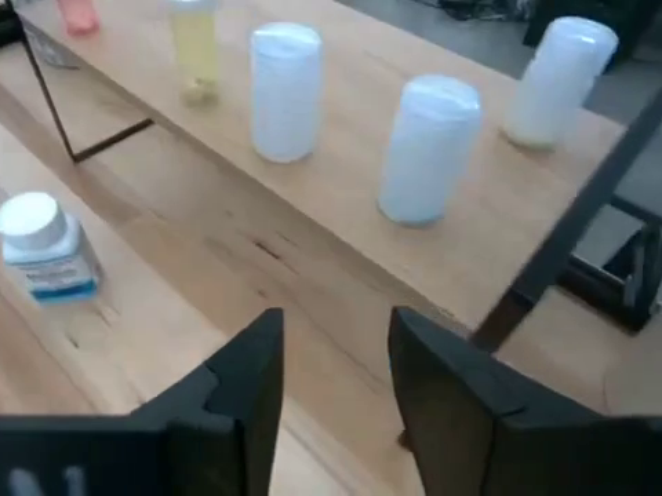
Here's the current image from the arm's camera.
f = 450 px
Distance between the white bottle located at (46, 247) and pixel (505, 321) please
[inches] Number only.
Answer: 11.0
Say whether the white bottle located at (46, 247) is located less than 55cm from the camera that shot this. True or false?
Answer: True.
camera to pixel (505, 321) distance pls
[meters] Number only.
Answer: 0.167
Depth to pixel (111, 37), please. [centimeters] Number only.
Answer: 30.5
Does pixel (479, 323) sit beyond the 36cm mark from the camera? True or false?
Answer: False.
